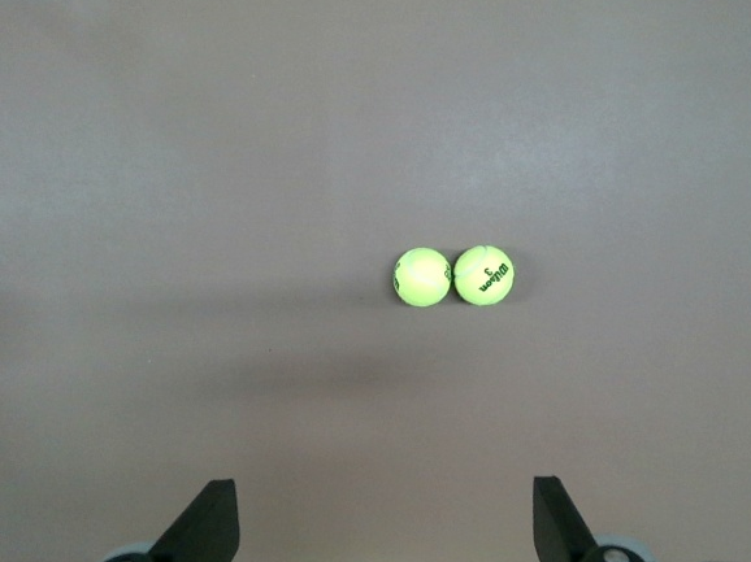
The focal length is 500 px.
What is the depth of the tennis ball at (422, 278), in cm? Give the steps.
Real size ≈ 6.5 cm
Edge pixels: (422, 248), (422, 305)
Size in pixels = 305 - 248 = 57 px
Distance from the camera = focal length · real size / size in pixels = 500 · 6.5 / 57 = 57.0 cm
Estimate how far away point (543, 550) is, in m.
0.135
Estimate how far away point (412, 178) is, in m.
0.599
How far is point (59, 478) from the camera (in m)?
0.685
